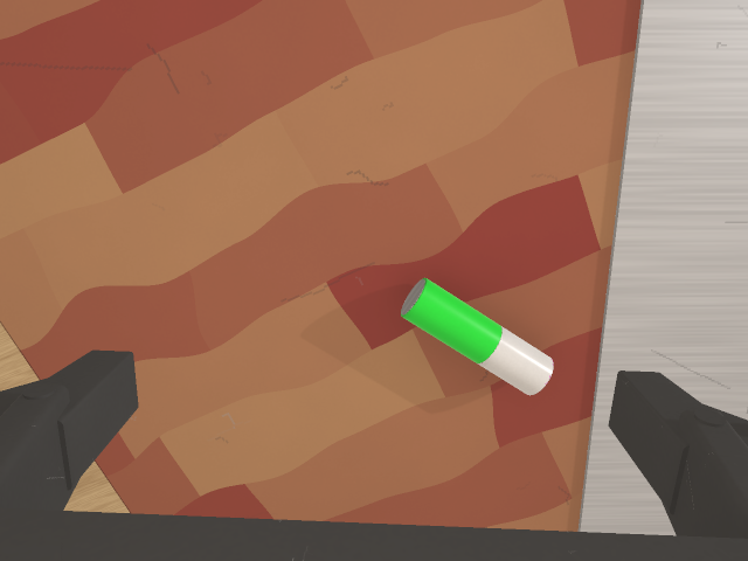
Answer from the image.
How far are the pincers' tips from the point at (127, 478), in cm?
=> About 13.1 centimetres.
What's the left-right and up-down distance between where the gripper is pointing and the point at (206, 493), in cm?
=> Translate 6.1 centimetres to the left and 7.8 centimetres down.
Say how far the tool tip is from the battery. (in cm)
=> About 6.6 centimetres straight-line.
